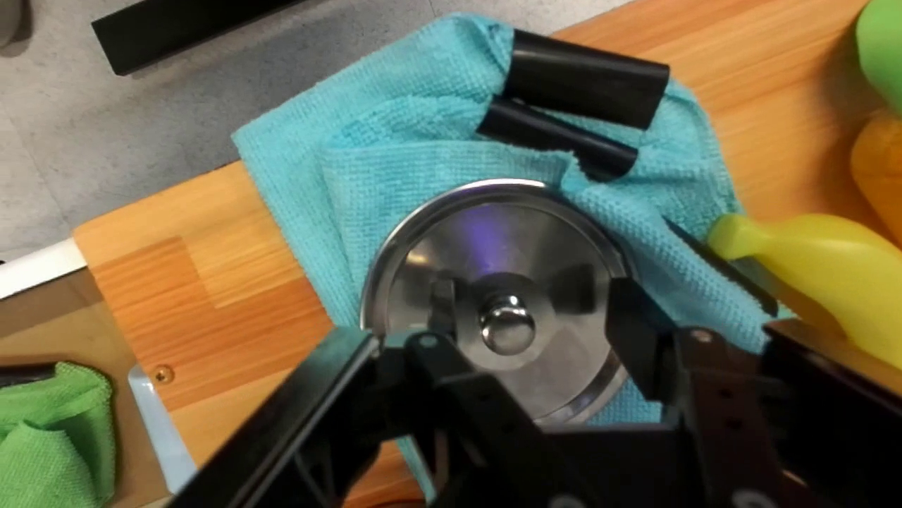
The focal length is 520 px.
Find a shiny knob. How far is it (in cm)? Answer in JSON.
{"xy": [509, 328], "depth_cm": 17.5}
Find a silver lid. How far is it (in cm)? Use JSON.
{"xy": [556, 384], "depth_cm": 18.9}
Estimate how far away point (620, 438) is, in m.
0.092
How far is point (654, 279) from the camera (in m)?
0.177
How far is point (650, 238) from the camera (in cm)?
16.4
